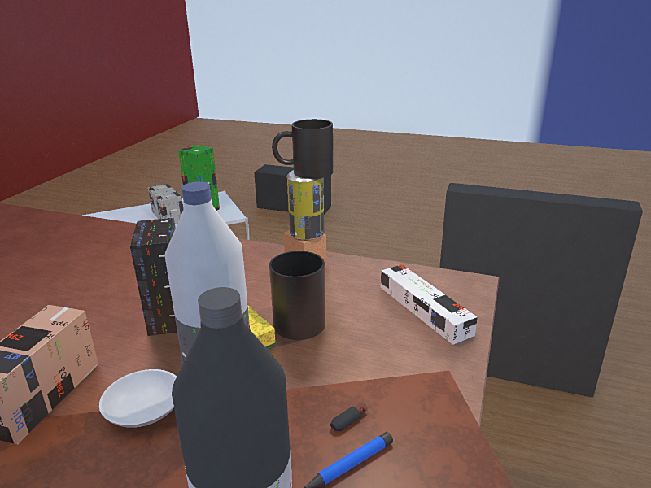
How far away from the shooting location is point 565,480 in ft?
5.265

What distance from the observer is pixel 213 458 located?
40.4 centimetres

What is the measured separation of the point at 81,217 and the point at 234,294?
1058 mm

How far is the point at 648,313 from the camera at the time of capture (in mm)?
2364

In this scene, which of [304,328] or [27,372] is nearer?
[27,372]

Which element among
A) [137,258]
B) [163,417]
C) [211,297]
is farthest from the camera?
[137,258]

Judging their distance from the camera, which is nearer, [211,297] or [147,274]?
[211,297]

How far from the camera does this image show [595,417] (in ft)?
5.988

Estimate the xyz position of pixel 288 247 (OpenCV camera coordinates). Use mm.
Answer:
(-72, 7, 1058)

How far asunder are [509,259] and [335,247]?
130.5cm

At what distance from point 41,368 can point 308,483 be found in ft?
1.230

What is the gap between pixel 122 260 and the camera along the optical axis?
1.111 metres

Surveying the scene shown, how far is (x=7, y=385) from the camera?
651 millimetres

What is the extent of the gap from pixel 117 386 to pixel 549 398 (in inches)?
63.84

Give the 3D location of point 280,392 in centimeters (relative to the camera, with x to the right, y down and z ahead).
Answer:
(-3.4, 11.3, 41.4)

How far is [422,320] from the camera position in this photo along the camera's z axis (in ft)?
2.960

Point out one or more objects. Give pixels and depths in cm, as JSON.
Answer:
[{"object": "mug", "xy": [298, 294], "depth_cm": 82.5}, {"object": "bowl", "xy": [138, 398], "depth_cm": 74.0}, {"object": "can", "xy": [305, 207], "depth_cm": 98.7}]

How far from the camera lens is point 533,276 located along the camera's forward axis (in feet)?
5.857
